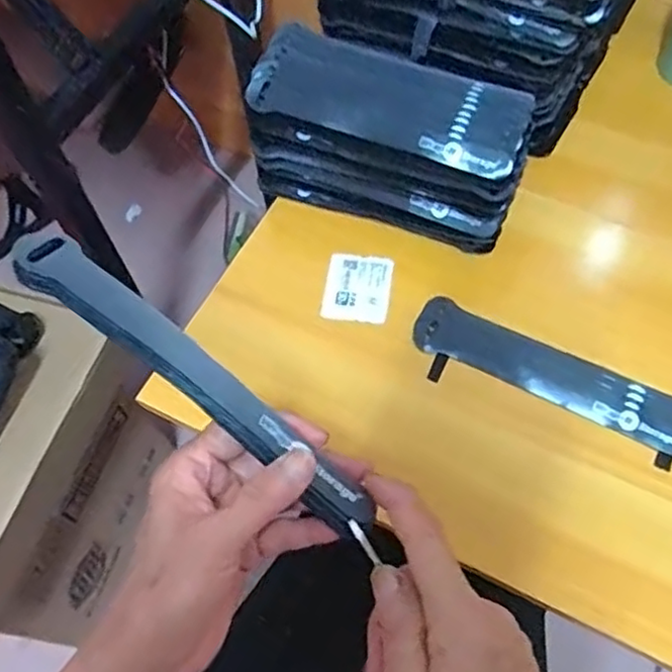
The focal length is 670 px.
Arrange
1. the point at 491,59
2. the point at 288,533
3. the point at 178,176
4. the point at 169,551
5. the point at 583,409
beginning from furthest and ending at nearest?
1. the point at 178,176
2. the point at 491,59
3. the point at 583,409
4. the point at 288,533
5. the point at 169,551

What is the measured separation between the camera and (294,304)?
1.672ft

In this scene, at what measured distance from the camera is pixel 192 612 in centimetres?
27.0

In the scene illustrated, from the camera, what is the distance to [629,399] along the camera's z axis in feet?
1.509

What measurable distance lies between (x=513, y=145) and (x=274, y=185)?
198mm

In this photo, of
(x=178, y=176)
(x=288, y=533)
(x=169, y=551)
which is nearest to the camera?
(x=169, y=551)

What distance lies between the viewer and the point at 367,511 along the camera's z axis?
300mm

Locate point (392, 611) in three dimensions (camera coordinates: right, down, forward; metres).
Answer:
(0.023, 0.114, 0.274)

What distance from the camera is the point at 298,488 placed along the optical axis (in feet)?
0.945

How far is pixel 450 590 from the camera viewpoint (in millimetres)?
264

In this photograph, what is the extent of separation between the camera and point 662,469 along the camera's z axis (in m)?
0.441

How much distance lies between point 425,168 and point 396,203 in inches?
1.96

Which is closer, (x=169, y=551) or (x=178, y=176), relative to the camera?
(x=169, y=551)

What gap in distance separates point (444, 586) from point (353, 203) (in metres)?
0.351

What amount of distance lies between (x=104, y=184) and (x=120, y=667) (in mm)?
1006

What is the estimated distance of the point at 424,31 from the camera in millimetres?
515

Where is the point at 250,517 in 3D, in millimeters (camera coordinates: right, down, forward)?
(-36, 76, 280)

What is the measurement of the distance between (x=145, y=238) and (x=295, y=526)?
100.9 centimetres

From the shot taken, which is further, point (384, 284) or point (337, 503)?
point (384, 284)

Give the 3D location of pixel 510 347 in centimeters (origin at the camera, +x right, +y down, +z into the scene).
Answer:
(12.8, 0.8, 48.9)

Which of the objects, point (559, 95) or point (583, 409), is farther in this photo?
point (559, 95)

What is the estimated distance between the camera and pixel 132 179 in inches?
45.68

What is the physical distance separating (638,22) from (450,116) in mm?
305
